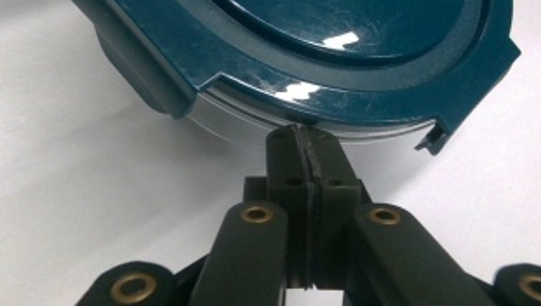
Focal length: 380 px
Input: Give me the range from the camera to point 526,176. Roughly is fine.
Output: The camera is separated from point 526,176 by 8 in.
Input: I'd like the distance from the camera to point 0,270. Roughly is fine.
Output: The camera sees point 0,270 at a depth of 5 in.
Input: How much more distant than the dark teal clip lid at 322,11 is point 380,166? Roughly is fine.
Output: Relative to the camera, point 380,166 is deeper than the dark teal clip lid at 322,11 by 3 in.
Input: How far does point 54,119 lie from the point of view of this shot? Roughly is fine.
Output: Point 54,119 lies at roughly 6 in from the camera.
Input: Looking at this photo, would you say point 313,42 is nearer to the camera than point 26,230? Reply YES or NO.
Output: YES
